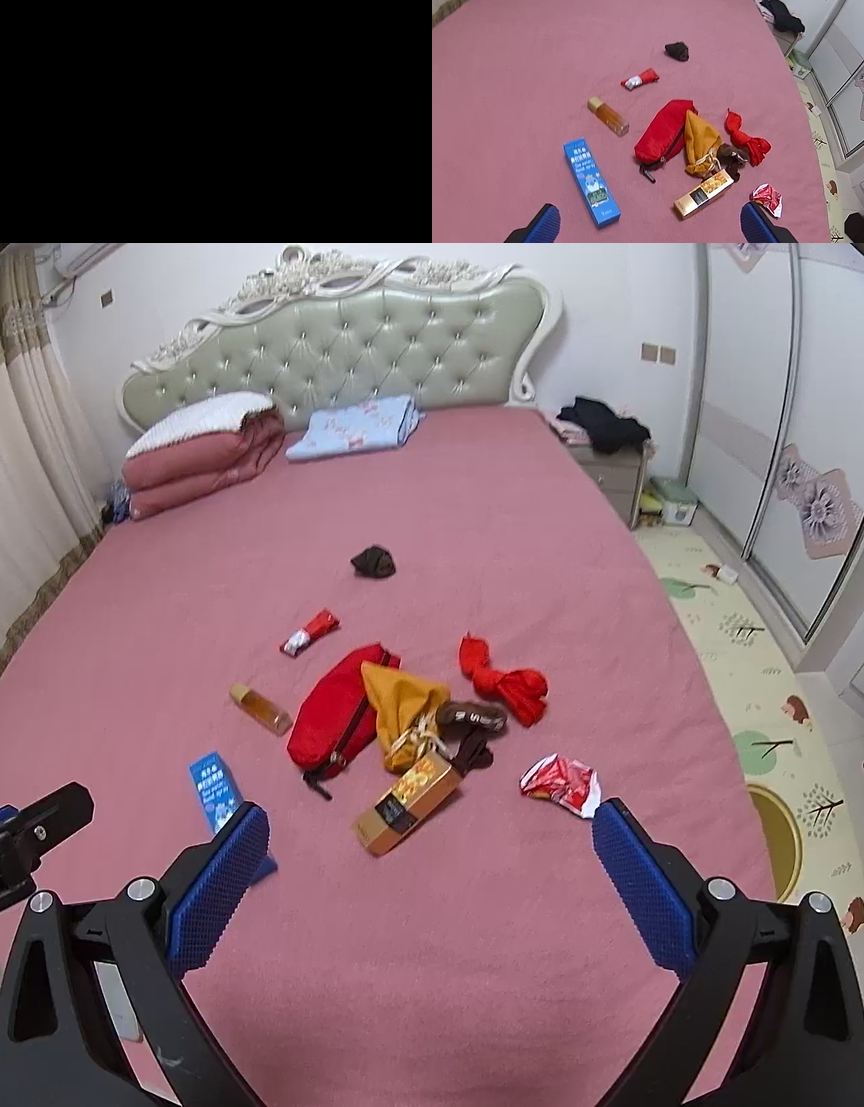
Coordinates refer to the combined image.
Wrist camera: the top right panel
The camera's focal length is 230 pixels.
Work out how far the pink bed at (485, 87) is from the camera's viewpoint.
About 520 millimetres.
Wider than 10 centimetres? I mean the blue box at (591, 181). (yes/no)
no
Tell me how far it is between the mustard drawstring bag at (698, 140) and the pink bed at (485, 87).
roughly 610 millimetres
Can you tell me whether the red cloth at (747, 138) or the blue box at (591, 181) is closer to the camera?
The blue box sits closer.
